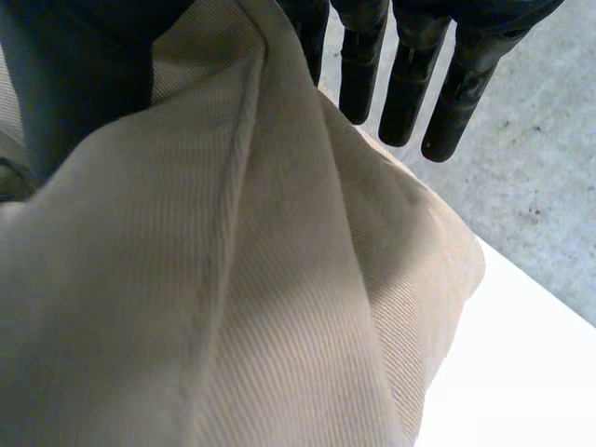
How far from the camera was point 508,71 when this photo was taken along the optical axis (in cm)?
52.4

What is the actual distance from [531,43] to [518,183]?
0.642 feet

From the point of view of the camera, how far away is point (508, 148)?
53.2 cm

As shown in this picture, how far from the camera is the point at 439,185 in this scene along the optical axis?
0.59 m

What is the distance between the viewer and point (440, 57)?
0.57 metres

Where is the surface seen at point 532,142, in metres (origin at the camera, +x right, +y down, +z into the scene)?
(0.337, -0.111, 0.516)

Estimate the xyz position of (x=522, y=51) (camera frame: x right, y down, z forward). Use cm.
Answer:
(32.2, -23.9, 51.3)

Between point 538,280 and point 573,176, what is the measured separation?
0.15 metres

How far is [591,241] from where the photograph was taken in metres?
0.49

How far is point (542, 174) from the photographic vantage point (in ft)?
1.68

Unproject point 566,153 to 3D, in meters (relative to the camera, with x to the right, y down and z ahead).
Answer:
(0.371, -0.092, 0.496)

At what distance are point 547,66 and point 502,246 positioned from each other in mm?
257

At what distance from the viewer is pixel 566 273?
50.6cm

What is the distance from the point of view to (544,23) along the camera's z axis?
19.58 inches

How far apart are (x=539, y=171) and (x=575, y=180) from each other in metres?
0.04

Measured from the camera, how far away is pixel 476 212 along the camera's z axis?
561 mm

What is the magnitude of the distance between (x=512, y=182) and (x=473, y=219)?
7.6 centimetres
